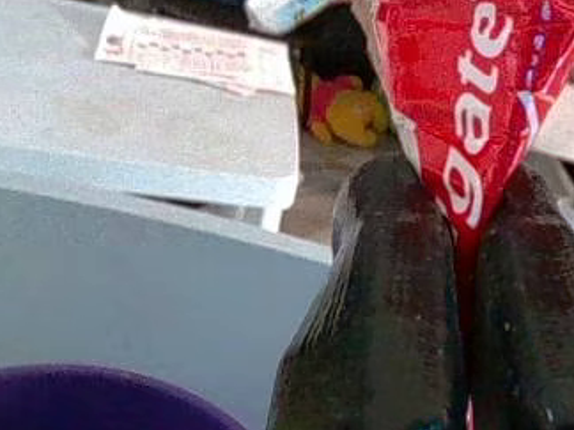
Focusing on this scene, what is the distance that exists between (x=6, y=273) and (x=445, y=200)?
0.524 metres

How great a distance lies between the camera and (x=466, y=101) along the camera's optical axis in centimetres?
7.9

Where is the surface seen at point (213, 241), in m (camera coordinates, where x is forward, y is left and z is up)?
(0.537, 0.051, -0.018)

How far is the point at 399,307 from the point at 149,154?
90.9cm

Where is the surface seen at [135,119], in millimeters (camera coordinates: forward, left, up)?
(1009, 203, 132)

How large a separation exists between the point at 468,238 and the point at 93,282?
1.654 feet

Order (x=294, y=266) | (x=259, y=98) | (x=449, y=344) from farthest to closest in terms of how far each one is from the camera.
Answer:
(x=259, y=98)
(x=294, y=266)
(x=449, y=344)

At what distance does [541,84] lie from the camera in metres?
0.077

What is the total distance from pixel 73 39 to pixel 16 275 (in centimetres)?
68.9

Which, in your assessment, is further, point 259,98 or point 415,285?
point 259,98

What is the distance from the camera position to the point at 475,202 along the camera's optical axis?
7.7 centimetres

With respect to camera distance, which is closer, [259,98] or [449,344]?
[449,344]

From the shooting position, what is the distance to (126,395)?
0.476 m

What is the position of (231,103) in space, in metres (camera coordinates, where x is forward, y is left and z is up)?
(1.105, 0.084, 0.171)

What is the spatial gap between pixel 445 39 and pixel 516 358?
0.038 meters

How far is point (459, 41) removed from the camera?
80 millimetres

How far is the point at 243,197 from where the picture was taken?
952 mm

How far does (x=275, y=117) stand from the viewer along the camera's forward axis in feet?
3.608

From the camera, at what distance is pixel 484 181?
0.077m

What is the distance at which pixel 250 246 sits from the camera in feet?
1.762

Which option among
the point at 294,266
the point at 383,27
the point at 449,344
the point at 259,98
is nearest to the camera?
the point at 449,344

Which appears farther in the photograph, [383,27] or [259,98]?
[259,98]
